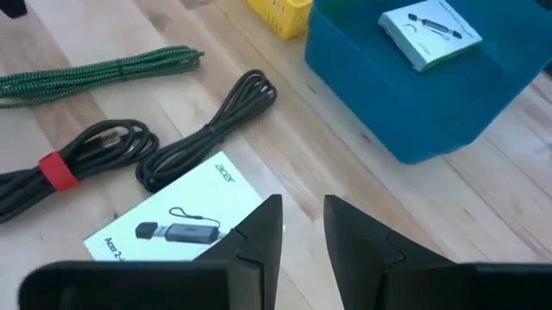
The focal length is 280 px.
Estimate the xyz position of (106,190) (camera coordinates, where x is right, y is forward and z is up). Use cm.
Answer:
(-13.4, 21.9, -2.7)

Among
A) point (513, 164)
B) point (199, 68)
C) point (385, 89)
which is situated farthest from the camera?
point (513, 164)

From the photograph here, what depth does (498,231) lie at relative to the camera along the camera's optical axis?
10.55 inches

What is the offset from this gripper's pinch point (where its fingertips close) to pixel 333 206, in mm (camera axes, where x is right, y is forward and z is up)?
(8, -15, 2)

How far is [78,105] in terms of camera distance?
0.243 metres

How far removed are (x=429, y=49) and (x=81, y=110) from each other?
0.369 metres

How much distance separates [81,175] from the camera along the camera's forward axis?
0.667 feet

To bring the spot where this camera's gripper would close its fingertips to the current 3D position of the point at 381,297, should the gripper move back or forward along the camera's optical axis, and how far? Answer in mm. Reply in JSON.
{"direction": "back", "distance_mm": 49}

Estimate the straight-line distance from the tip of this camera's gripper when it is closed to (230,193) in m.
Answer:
0.121

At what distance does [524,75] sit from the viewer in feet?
0.970

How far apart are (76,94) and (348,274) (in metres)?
0.276

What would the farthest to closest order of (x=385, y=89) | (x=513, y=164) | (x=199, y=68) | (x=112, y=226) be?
(x=513, y=164), (x=199, y=68), (x=385, y=89), (x=112, y=226)

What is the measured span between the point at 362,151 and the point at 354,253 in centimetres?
21.5

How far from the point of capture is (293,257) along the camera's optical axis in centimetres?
22.4

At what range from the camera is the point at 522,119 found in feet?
1.107

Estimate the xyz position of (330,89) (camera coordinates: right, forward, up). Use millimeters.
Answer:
(57, 302, 73)

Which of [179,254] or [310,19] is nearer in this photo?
[179,254]

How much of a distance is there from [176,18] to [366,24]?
8.95 inches

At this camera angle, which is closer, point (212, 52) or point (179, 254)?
point (179, 254)

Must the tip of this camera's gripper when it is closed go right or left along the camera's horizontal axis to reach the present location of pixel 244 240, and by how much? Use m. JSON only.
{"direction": "left", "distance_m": 0.019}

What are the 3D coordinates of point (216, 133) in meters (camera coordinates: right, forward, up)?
(-0.052, 0.240, 0.020)

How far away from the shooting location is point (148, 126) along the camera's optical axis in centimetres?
24.7

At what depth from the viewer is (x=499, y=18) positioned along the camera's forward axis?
13.77 inches

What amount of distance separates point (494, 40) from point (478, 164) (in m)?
0.189

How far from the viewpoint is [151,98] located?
259mm

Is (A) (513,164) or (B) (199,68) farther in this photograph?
(A) (513,164)

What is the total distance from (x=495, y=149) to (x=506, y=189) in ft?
0.156
